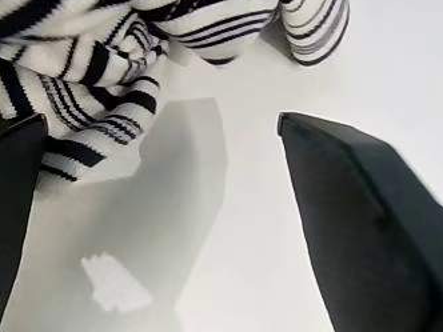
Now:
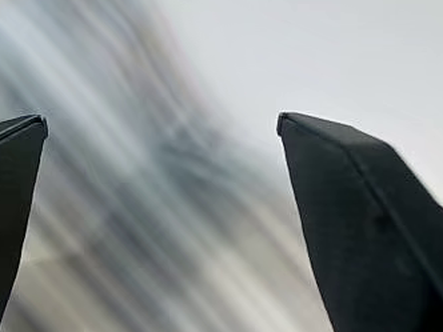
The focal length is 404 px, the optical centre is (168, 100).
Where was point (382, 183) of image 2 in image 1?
on the gripper
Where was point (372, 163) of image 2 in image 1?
on the gripper
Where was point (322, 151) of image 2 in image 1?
on the gripper
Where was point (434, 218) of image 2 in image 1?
on the gripper
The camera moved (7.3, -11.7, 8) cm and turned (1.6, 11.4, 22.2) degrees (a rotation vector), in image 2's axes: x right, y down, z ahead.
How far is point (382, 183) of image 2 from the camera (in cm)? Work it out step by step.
In image 1: it moves with the camera, so can't triangulate
Depth: about 6.2 cm
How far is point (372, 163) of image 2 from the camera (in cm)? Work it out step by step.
In image 1: it moves with the camera, so can't triangulate
Depth: about 6.6 cm
